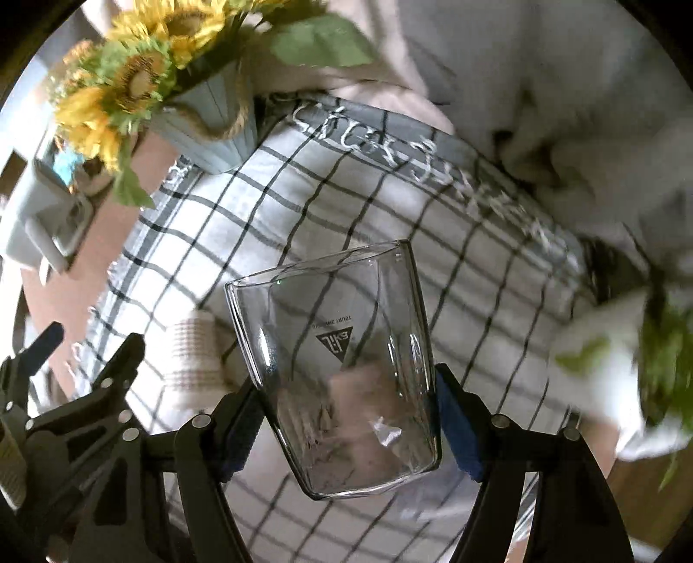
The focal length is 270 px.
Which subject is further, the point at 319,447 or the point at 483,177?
the point at 483,177

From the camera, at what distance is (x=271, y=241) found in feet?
0.950

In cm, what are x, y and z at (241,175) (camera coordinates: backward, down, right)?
(-30.8, -15.9, -14.1)

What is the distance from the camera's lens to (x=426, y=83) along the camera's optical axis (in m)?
0.253

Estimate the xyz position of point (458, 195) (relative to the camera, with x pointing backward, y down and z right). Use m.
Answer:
(-0.293, -0.124, 0.136)

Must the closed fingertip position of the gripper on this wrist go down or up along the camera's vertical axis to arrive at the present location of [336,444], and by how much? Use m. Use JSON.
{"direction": "down", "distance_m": 0.019}

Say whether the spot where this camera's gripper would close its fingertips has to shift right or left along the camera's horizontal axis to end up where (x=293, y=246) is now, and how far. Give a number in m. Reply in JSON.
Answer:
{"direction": "left", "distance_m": 0.061}

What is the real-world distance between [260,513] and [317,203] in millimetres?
378

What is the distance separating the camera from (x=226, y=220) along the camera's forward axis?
29.5cm

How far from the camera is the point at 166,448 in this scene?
0.197 ft

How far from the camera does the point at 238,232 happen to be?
292 millimetres

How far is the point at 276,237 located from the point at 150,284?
7.25 inches

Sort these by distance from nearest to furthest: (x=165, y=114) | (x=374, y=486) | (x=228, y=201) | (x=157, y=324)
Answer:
(x=374, y=486) → (x=165, y=114) → (x=157, y=324) → (x=228, y=201)

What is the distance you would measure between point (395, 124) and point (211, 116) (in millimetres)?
213

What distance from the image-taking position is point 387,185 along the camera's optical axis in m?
0.301

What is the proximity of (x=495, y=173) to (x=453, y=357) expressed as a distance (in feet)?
0.729

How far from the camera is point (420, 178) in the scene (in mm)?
299

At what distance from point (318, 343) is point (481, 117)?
0.271m

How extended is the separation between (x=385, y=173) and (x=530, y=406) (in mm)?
341

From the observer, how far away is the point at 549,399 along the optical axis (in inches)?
9.88

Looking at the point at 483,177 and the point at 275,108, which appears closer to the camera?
the point at 483,177

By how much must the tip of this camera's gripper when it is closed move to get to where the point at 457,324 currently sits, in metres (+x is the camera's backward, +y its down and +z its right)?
(-0.142, -0.006, 0.116)

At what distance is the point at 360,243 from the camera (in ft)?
0.945

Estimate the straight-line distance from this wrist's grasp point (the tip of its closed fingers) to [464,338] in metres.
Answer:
0.187

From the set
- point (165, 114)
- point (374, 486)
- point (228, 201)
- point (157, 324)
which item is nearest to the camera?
point (374, 486)

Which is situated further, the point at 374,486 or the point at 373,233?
the point at 373,233

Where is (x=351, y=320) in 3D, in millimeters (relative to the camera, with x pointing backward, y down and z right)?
(-91, 8, 1)
